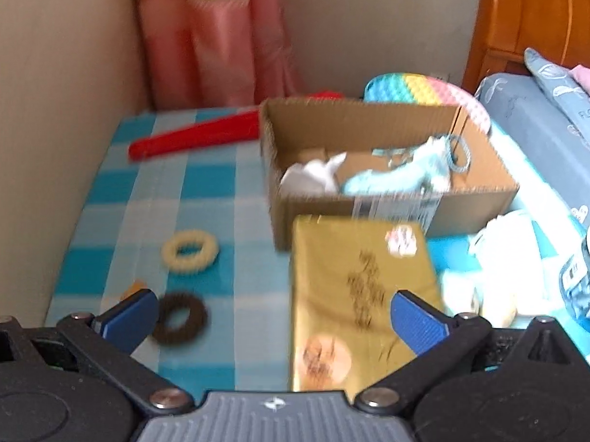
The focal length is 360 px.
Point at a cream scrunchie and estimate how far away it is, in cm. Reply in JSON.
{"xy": [177, 263], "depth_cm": 28.3}
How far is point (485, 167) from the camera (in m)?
0.32
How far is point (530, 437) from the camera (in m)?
0.04
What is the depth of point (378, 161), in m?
0.39
